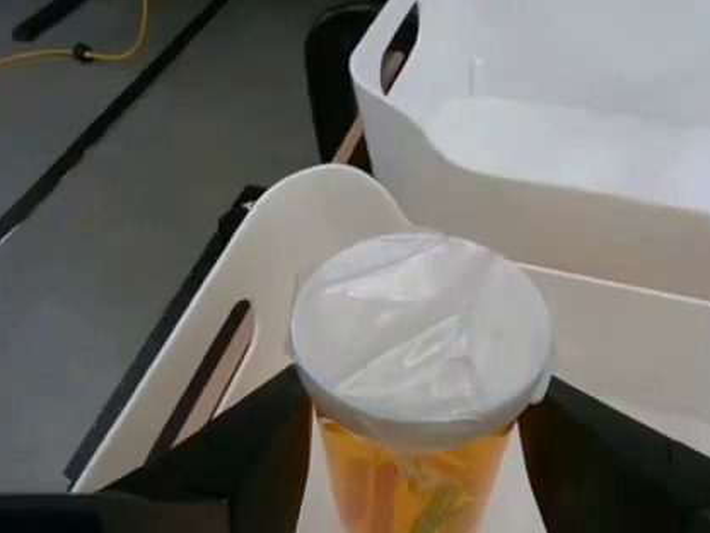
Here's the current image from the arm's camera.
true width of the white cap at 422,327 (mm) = 43
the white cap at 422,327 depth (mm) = 92
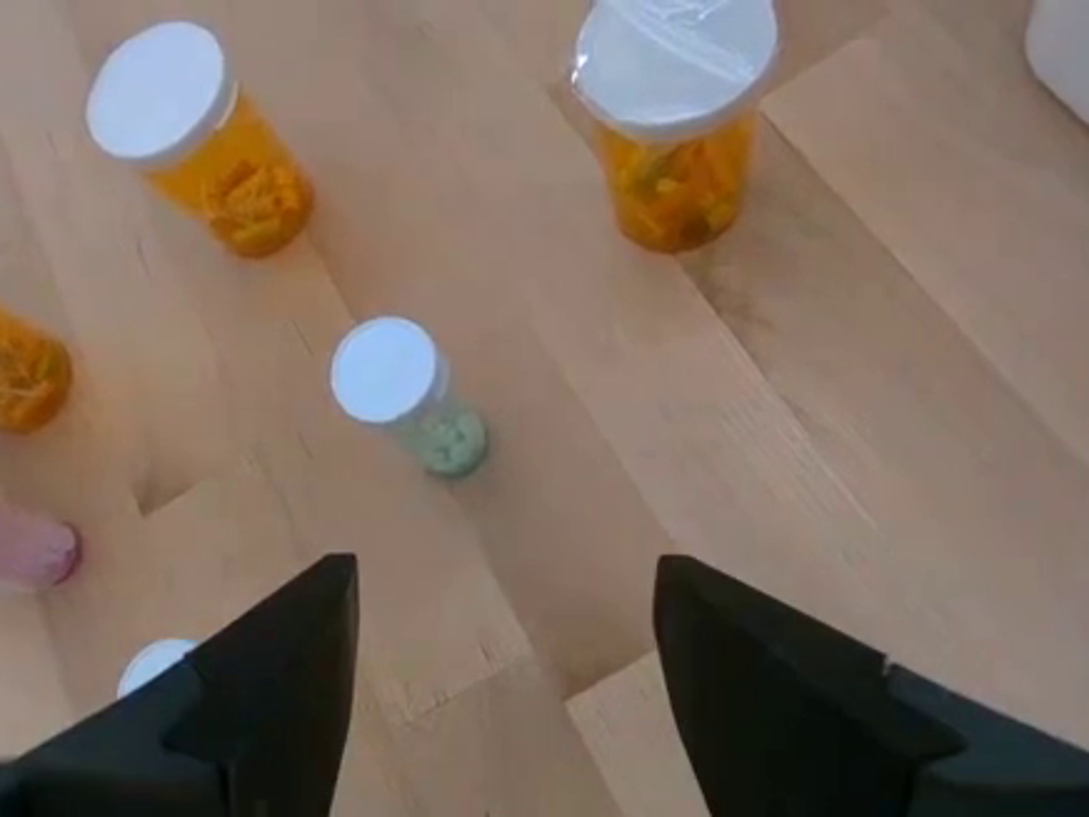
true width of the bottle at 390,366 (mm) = 21
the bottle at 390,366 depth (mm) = 188
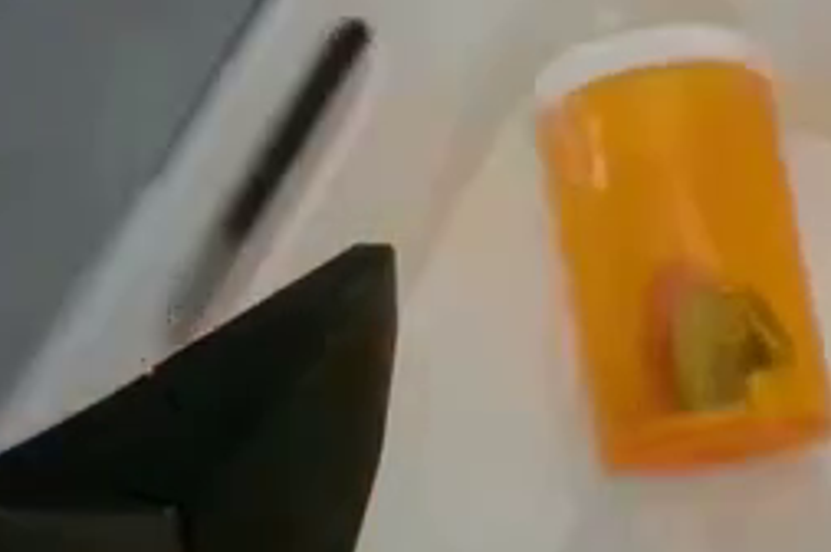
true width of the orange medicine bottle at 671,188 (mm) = 38
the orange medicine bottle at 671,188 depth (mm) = 172
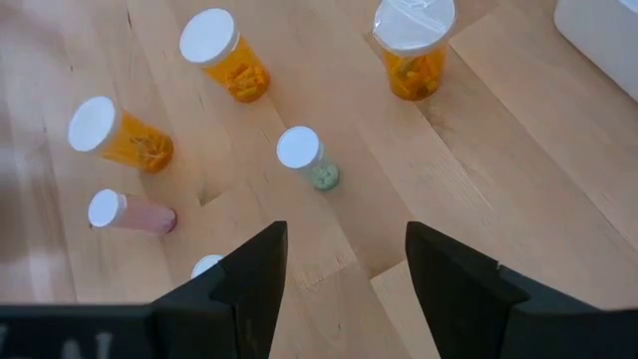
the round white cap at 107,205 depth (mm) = 219
